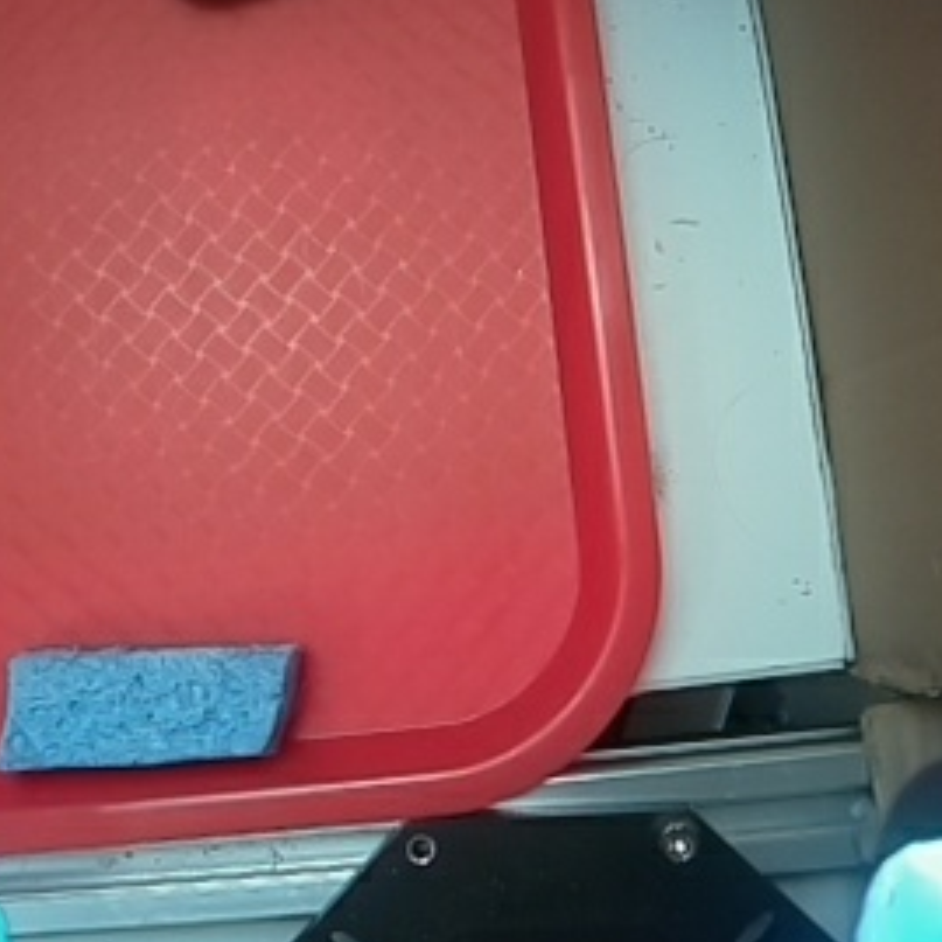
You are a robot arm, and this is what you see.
Q1. Measure longest side of the blue sponge at pixel (85,705). [centimeters] Leave out the unit.
A1. 6.7

Q2. Does the blue sponge at pixel (85,705) have a width larger than 1 centimeter? Return a boolean.
A2. true

Q3. depth from camera for the blue sponge at pixel (85,705)
[centimeters] Leave out the unit.
A3. 27.7

